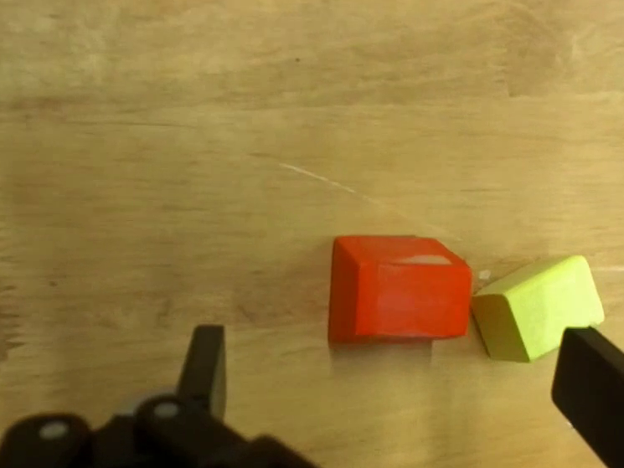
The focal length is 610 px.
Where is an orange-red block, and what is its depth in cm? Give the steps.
Pixel: (401, 279)
Opposite edges: (331, 289), (471, 289)
Size in the image = 471 - 331 = 140 px
Physical size: about 4.7 cm
Depth = focal length * physical size / size in the image = 610 * 4.7 / 140 = 20.5 cm
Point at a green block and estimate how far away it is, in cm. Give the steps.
Pixel: (543, 300)
Opposite edges: (481, 332), (594, 287)
Size in the image = sqrt((594 - 481)^2 + (332 - 287)^2) = 122 px
Physical size: about 4.2 cm
Depth = focal length * physical size / size in the image = 610 * 4.2 / 122 = 21.0 cm
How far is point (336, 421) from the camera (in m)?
0.23
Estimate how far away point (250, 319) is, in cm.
22.2
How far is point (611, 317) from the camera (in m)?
0.26
